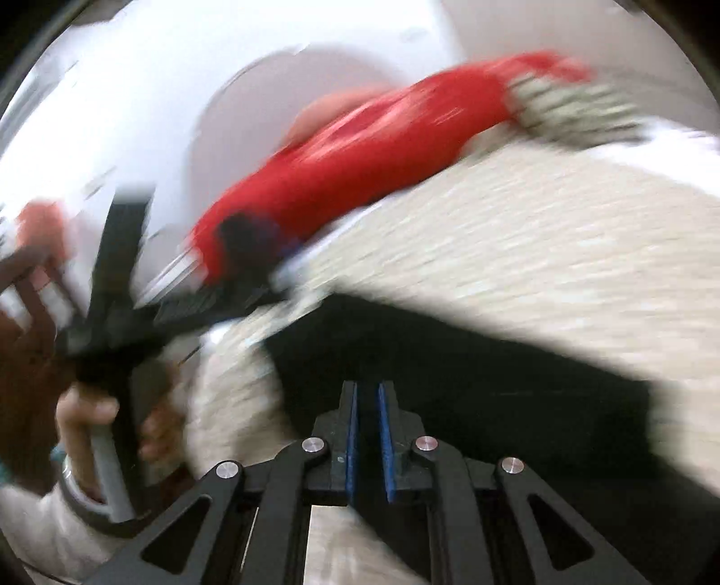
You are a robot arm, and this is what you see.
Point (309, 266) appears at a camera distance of 377 millimeters.
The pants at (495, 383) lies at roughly 135 millimeters from the camera.
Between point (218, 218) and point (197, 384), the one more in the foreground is point (197, 384).
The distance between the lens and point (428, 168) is 459 millimeters.
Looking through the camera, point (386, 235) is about 348 millimeters away.
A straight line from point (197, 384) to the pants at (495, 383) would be 320 millimeters long.
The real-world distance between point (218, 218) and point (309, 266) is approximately 195 millimeters.
